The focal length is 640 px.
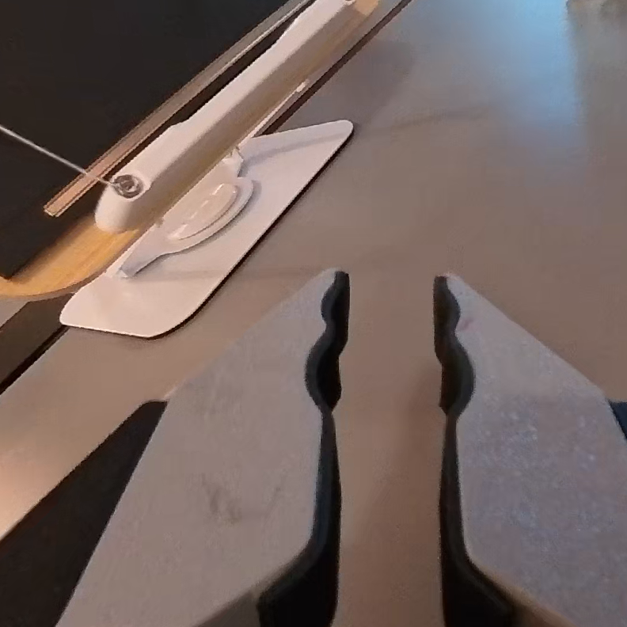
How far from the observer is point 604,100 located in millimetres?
327

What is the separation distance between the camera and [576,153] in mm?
304

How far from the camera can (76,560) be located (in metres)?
0.074

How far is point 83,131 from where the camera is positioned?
1.076 ft

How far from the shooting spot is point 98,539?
76 mm
